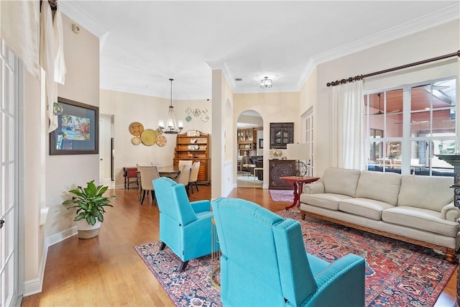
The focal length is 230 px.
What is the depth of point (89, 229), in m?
3.15
